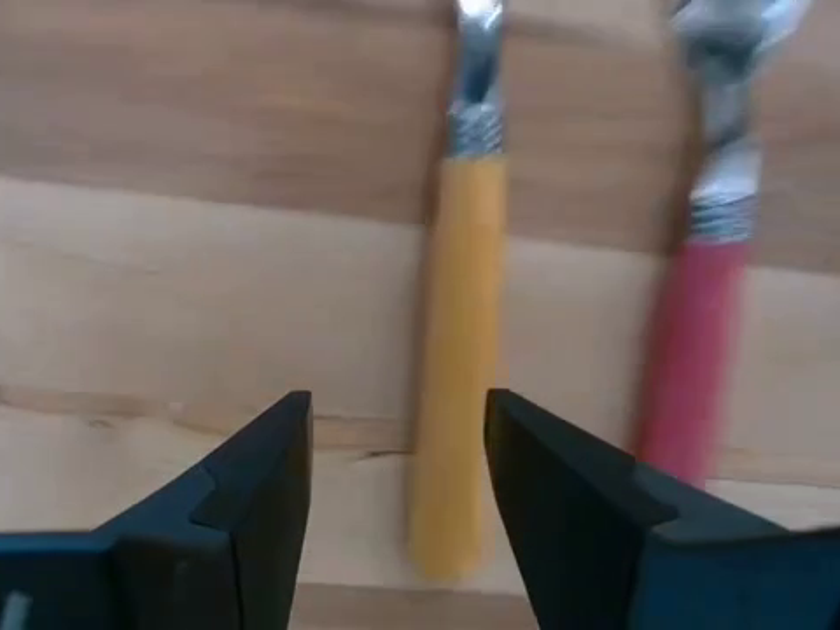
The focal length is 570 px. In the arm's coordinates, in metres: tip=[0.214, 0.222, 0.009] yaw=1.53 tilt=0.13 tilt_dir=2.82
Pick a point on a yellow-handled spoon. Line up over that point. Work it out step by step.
Yellow-handled spoon: pixel (452, 527)
Spot straight below the gripper: (393, 376)
Gap right in the picture ≈ 0.015 m
Gap up in the picture ≈ -0.037 m
Picture right, in the arm's axes = (cos(yaw), sin(yaw)) = (cos(1.53), sin(1.53)) = (0.041, 0.999)
Picture up, in the arm's axes = (-sin(yaw), cos(yaw)) = (-0.999, 0.041)
Move = gap right × picture right + gap up × picture up = 0.015 × (0.041, 0.999) + (-0.037) × (-0.999, 0.041) = (0.038, 0.013) m
Target = tip + move = (0.214, 0.222) + (0.038, 0.013) = (0.252, 0.235) m
Distance to move = √(0.038² + 0.013²) = 0.040 m
Lined up already (within 0.02 m)? 0.040 ≥ 0.02, so no
